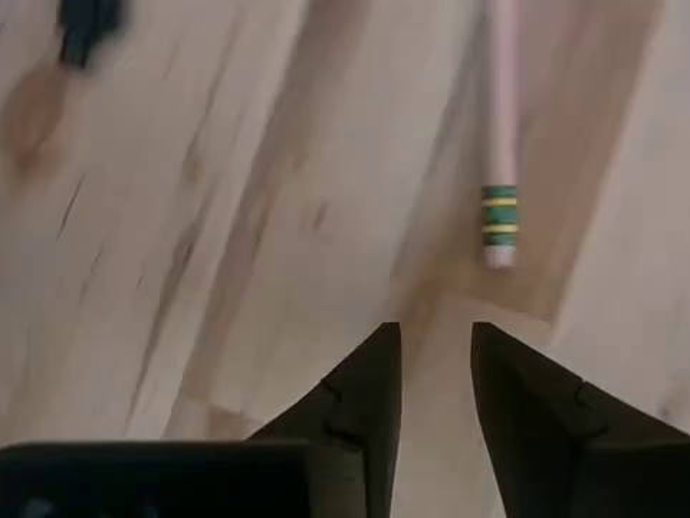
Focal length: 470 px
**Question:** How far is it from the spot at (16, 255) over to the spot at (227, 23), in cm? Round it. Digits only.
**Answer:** 9

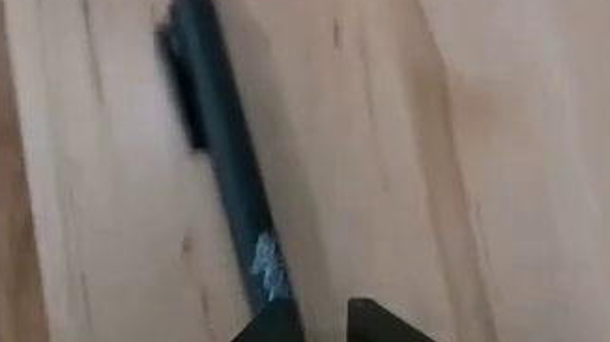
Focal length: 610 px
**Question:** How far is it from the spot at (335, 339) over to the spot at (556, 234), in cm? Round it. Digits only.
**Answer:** 6

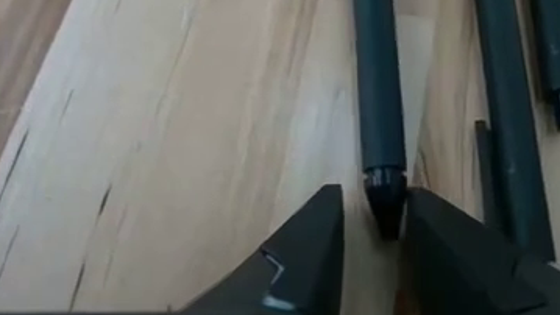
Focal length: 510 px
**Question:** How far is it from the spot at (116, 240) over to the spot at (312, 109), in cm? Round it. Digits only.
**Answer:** 5

